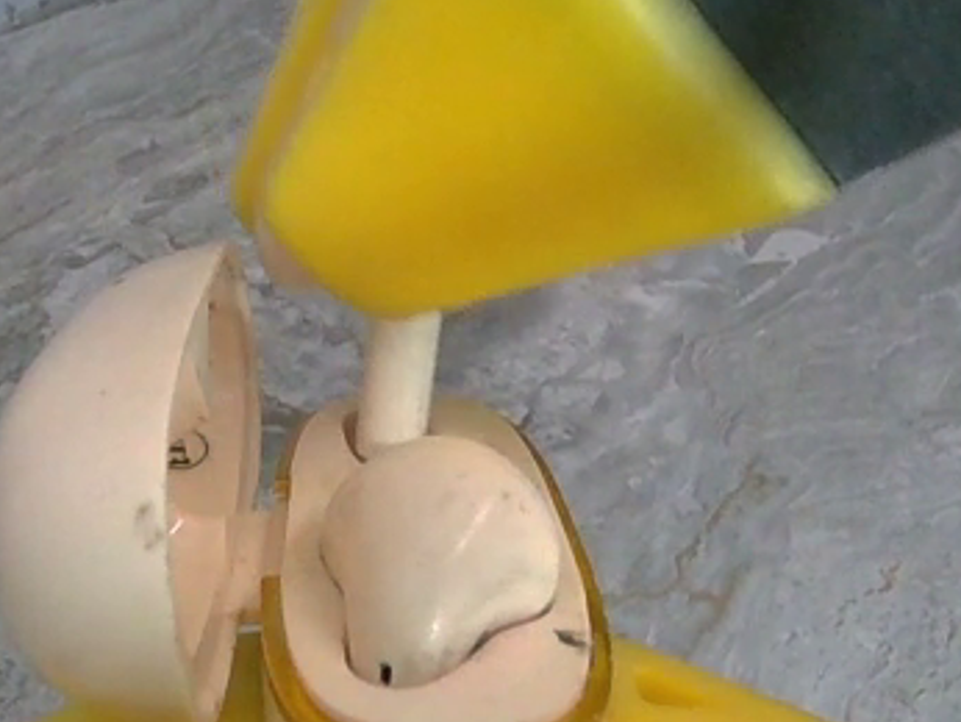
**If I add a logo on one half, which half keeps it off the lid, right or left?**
Right.

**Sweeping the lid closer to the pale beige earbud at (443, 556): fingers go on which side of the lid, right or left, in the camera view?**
Left.

